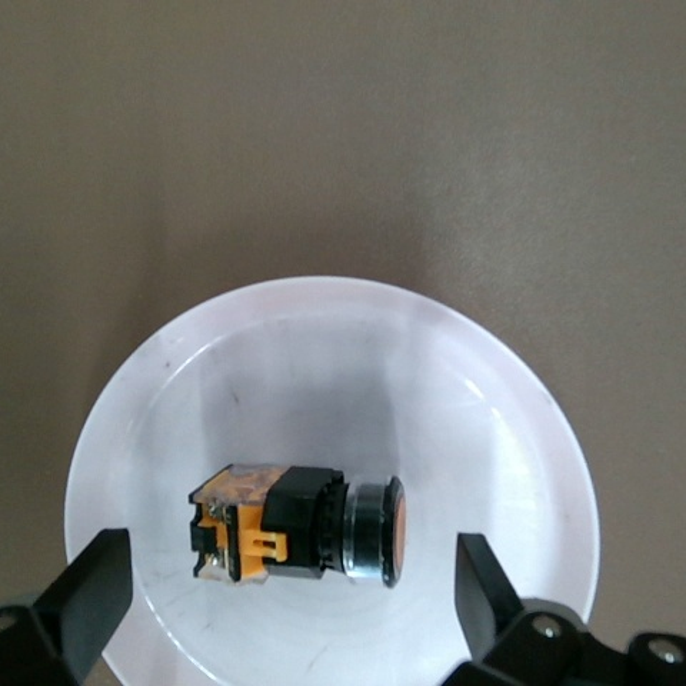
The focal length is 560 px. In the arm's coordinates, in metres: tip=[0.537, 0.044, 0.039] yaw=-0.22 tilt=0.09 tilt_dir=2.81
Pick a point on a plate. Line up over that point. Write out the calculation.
Plate: at (358, 378)
Going straight down, the gripper lands at: (301, 538)
Offset right in the image ≈ 0.016 m
Offset up in the image ≈ 0.044 m
Image right, in the arm's axes = (cos(yaw), sin(yaw)) = (cos(-0.22), sin(-0.22)) = (0.976, -0.218)
Image up, in the arm's axes = (-sin(yaw), cos(yaw)) = (0.218, 0.976)
Move = offset right × image right + offset up × image up = 0.016 × (0.976, -0.218) + 0.044 × (0.218, 0.976) = (0.025, 0.039) m
Goal = tip + move = (0.537, 0.044) + (0.025, 0.039) = (0.562, 0.083) m
Length of the move = √(0.025² + 0.039²) = 0.046 m
Already lined up (within 0.02 m)? 0.046 ≥ 0.02, so no
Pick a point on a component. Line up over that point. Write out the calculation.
Component: at (266, 520)
Going straight down, the gripper lands at: (301, 538)
Offset right in the image ≈ -0.011 m
Offset up in the image ≈ 0.004 m
Image right, in the arm's axes = (cos(yaw), sin(yaw)) = (cos(-0.22), sin(-0.22)) = (0.976, -0.218)
Image up, in the arm's axes = (-sin(yaw), cos(yaw)) = (0.218, 0.976)
Move = offset right × image right + offset up × image up = -0.011 × (0.976, -0.218) + 0.004 × (0.218, 0.976) = (-0.010, 0.006) m
Goal = tip + move = (0.537, 0.044) + (-0.010, 0.006) = (0.527, 0.050) m
Length of the move = √((-0.010)² + 0.006²) = 0.012 m
Already lined up (within 0.02 m)? 0.012 < 0.02, so yes
